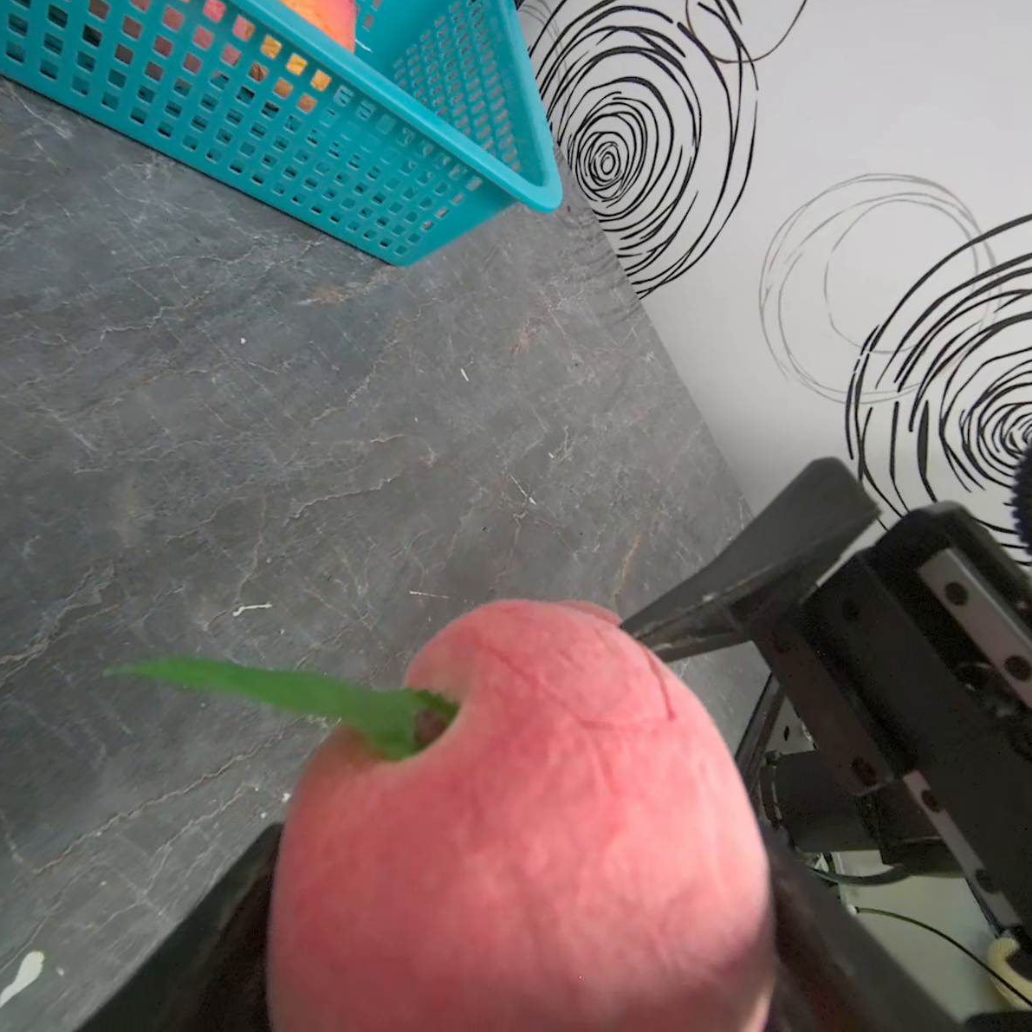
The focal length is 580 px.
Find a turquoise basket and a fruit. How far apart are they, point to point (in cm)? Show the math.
Turquoise basket: pixel (391, 141), depth ~ 27.5 cm
Fruit: pixel (524, 878), depth ~ 6.2 cm
Gap in the image plane ~ 21.1 cm
Depth gap = 27.5 - 6.2 = 21.3 cm
Straight-line distance = sqrt(gap in the image plane**2 + depth gap**2) = sqrt(21.1**2 + 21.3**2) = 30.0 cm
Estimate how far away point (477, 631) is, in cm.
9.2
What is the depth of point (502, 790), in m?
0.067
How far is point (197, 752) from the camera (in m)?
0.205
